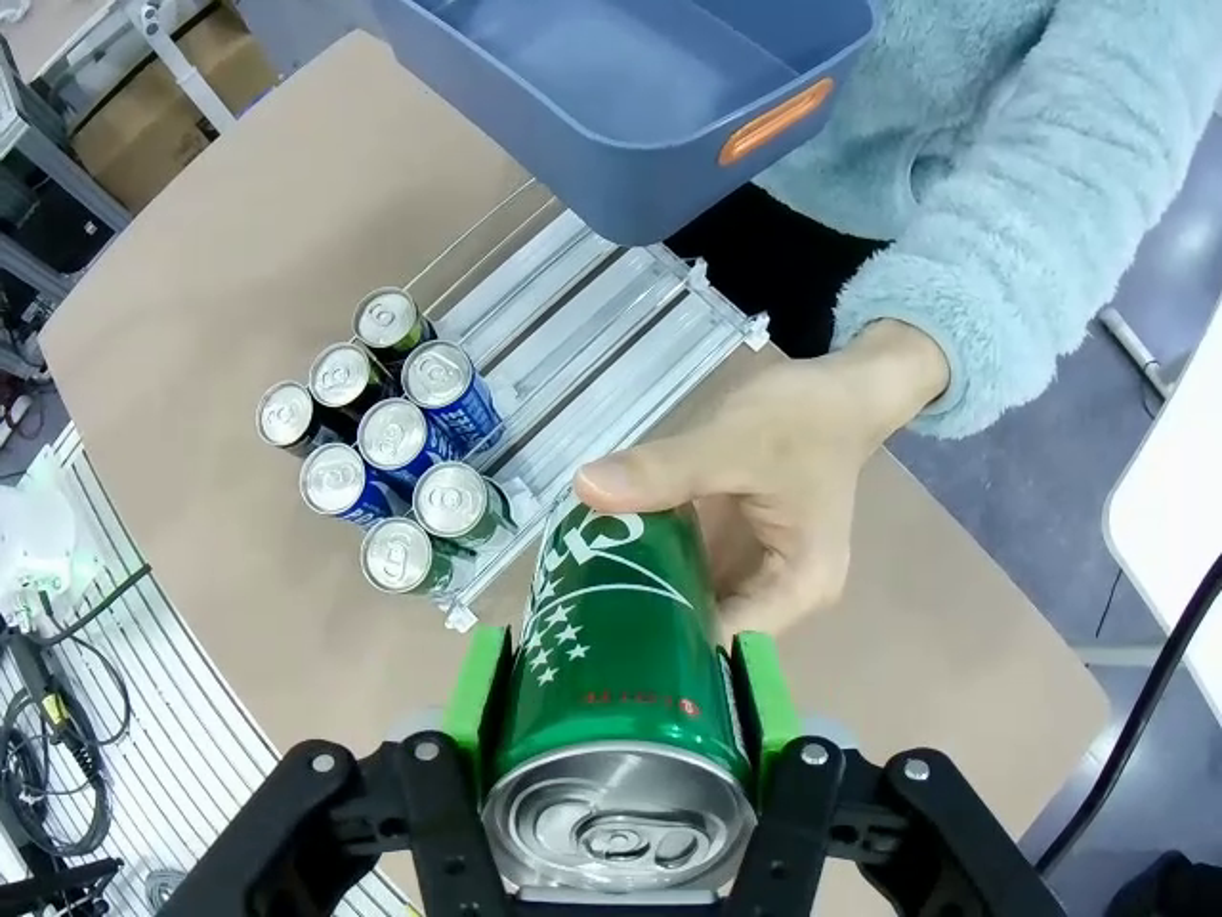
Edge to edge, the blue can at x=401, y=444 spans 6.0 centimeters.
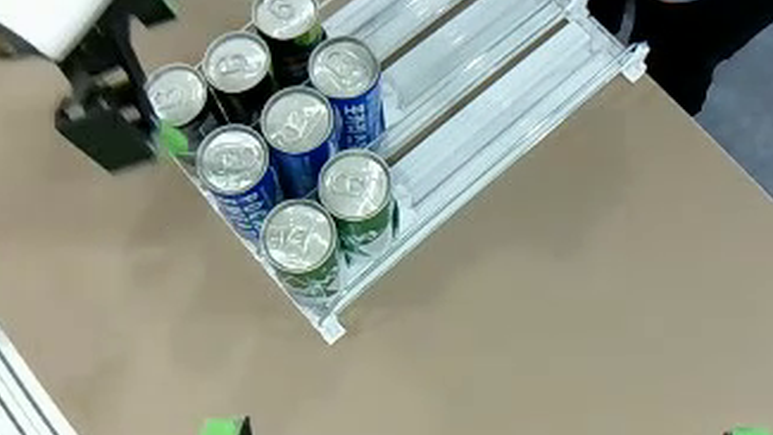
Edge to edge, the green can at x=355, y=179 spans 4.9 centimeters.
